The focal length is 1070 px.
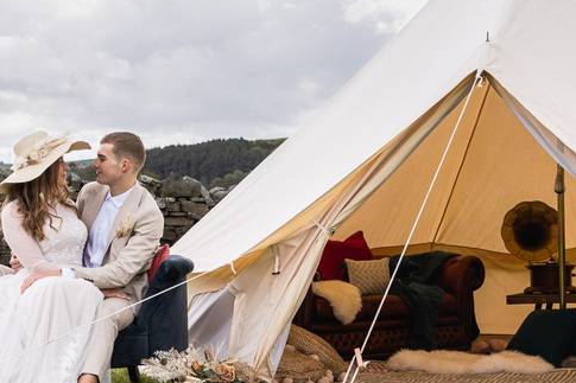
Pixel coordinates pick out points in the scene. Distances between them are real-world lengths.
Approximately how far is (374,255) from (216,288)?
2.71m

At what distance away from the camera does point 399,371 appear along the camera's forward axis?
5.44m

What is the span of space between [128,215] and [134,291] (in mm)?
306

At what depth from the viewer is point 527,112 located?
170 inches

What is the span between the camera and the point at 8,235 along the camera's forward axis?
4158 mm

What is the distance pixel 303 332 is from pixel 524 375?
1.12m

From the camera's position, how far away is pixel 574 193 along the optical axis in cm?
742

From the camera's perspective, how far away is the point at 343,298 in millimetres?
5765

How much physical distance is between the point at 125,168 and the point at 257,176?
1.23 meters

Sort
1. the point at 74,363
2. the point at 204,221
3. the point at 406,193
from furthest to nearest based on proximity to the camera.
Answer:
the point at 406,193, the point at 204,221, the point at 74,363

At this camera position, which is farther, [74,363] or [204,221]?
[204,221]

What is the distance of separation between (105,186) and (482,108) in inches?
131

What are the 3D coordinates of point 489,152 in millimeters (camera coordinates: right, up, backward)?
(1397, 271, -7342)

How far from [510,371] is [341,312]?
93cm

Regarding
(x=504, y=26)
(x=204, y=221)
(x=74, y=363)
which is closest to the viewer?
(x=74, y=363)

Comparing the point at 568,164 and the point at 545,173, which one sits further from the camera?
the point at 545,173

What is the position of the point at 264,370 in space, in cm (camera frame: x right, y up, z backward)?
(-10, -72, -431)

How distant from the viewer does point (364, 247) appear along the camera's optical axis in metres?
6.75

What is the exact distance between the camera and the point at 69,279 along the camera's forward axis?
394 centimetres

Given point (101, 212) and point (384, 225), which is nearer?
point (101, 212)

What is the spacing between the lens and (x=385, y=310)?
6047 millimetres

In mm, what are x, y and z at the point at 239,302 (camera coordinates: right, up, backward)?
(-212, -486, -4654)

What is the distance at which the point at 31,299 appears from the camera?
3861 millimetres
